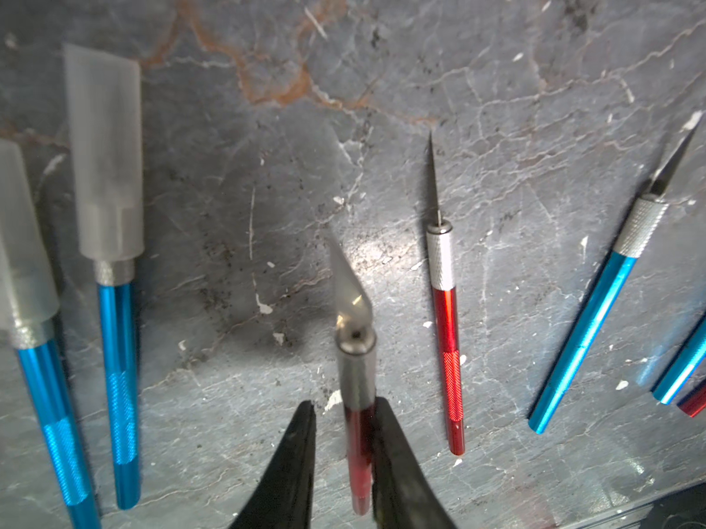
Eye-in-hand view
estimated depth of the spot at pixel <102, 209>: 2.5 inches
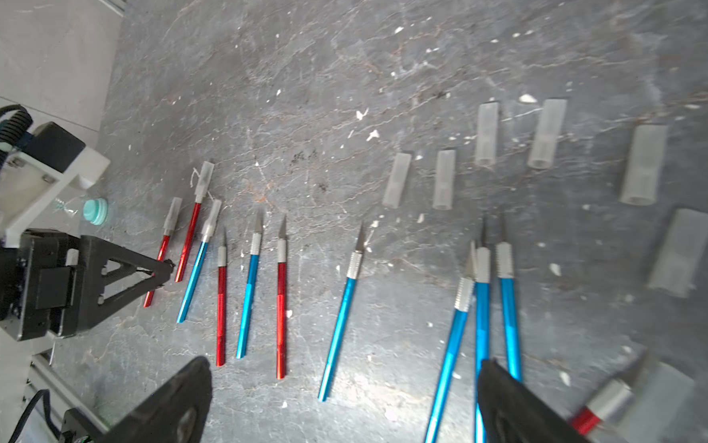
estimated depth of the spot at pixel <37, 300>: 6.8 inches
